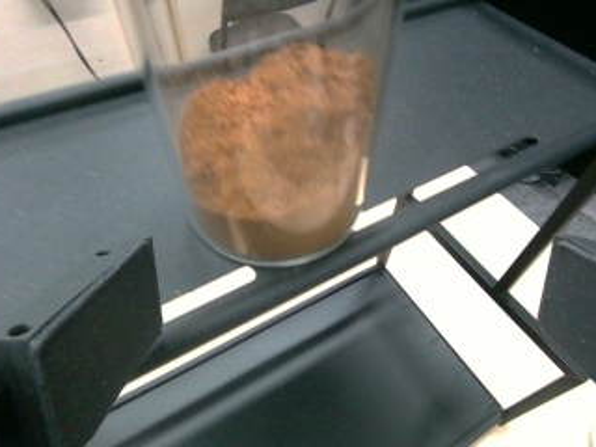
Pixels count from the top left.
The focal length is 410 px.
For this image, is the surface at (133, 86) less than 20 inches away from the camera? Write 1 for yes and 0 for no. 1
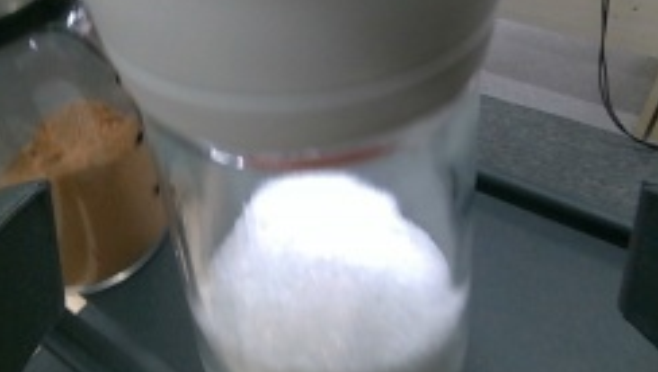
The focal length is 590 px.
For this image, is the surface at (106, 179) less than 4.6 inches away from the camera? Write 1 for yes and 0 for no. 0
